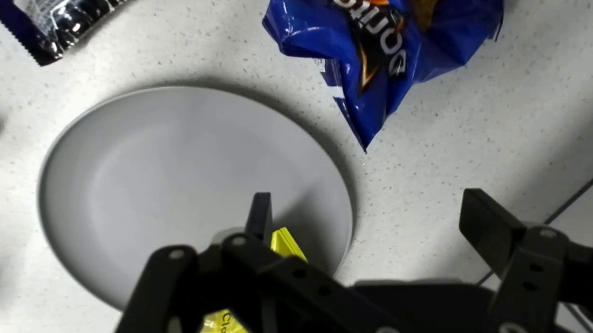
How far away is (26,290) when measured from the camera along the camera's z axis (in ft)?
1.18

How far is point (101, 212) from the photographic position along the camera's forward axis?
0.31 metres

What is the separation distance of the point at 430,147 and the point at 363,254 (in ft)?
0.42

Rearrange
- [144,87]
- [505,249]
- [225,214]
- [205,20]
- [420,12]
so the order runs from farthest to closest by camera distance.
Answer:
[225,214] → [144,87] → [205,20] → [420,12] → [505,249]

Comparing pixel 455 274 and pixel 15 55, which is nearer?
pixel 15 55

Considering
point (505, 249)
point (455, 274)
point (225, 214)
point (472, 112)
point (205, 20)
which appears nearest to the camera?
point (505, 249)

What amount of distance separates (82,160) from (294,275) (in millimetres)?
259

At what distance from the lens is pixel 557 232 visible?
0.11 meters

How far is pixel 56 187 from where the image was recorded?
0.29 m

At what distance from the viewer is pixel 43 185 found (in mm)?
283

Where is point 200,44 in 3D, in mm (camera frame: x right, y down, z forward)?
(-68, -87, 251)

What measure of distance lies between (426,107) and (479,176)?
8.9cm

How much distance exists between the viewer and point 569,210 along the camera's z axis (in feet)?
1.10

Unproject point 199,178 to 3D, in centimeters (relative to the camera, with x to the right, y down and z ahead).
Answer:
(-8.2, 1.0, 30.1)

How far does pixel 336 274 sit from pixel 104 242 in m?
0.22

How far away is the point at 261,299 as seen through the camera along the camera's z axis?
0.10m

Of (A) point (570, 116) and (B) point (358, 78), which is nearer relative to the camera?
(B) point (358, 78)

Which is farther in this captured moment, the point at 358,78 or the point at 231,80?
the point at 231,80

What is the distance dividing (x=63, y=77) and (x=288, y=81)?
16.3cm

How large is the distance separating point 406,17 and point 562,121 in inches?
7.39

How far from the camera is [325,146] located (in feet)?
0.96

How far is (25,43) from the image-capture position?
0.754 ft

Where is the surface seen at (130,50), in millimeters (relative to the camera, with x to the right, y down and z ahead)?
(-118, -82, 250)
